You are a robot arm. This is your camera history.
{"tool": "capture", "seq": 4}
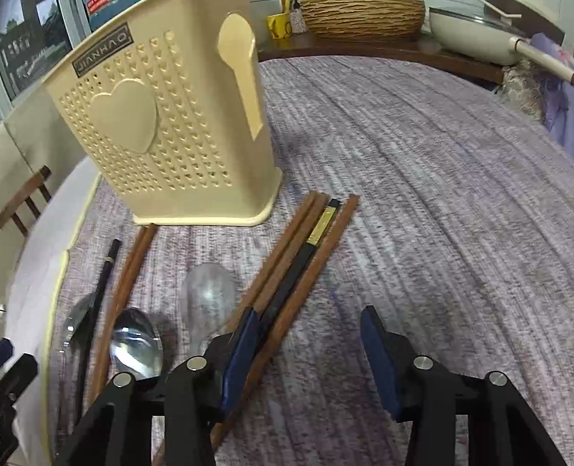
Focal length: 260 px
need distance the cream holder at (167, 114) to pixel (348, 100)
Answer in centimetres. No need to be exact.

They're about 24 cm apart.

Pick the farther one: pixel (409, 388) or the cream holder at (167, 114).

That would be the cream holder at (167, 114).

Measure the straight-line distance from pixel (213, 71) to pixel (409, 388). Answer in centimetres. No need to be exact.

It's about 14 cm.

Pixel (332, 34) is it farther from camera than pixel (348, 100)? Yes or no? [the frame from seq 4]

yes

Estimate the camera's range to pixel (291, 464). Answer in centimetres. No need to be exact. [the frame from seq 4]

I'd say 8 cm.

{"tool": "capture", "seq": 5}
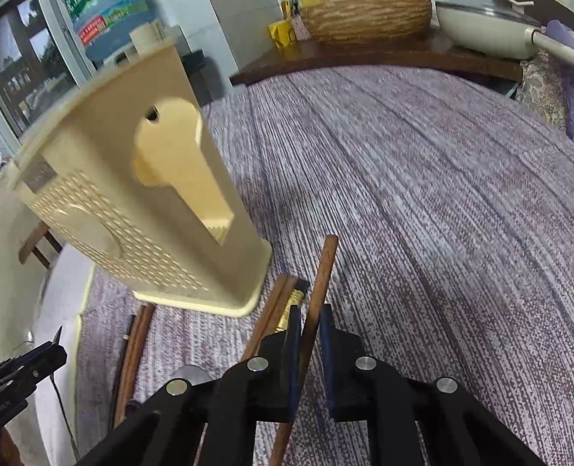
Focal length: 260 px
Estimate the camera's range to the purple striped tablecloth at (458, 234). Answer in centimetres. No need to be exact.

About 15 cm.

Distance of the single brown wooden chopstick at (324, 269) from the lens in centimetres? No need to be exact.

I'd say 14 cm.

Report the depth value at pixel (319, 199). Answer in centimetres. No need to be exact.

Looks like 21 cm.

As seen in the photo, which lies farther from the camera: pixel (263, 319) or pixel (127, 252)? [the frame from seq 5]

Pixel (263, 319) is further.

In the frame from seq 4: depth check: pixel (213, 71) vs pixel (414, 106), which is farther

My answer is pixel (414, 106).

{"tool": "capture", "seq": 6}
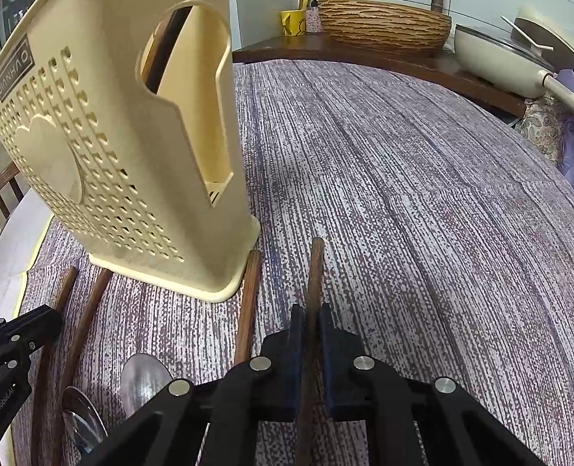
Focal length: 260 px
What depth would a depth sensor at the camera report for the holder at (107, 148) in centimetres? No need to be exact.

6 cm from the camera.

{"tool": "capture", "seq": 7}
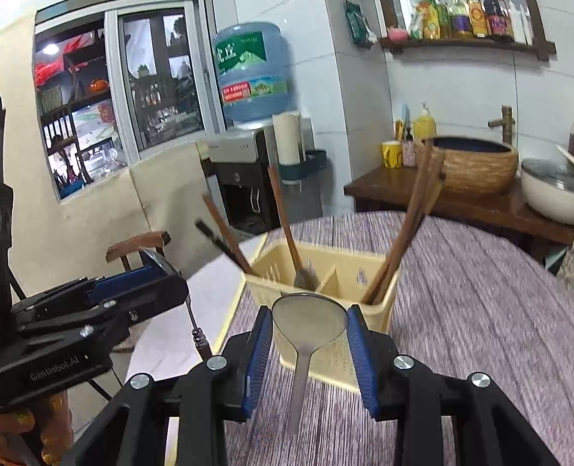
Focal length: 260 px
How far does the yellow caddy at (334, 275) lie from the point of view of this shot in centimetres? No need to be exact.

That's 27 cm.

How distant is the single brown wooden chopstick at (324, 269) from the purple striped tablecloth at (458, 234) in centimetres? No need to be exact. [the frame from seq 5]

Somewhere around 10 cm.

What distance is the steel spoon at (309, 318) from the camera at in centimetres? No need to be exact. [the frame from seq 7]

Looks like 12 cm.

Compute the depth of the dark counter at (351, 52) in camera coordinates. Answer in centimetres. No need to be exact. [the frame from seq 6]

About 51 cm.

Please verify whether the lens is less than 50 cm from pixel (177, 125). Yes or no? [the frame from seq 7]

no

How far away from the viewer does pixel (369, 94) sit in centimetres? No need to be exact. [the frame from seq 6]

I'd say 31 cm.

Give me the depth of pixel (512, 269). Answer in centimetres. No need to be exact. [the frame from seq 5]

About 12 cm.

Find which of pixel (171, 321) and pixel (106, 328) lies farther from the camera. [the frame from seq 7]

Looks like pixel (171, 321).

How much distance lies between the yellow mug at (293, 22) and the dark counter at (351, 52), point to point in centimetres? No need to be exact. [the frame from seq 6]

Straight line: 40 cm.

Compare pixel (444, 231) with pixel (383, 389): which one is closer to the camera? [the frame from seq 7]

Going with pixel (383, 389).

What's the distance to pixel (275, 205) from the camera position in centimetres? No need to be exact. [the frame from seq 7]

The camera is 94 cm from pixel (275, 205).

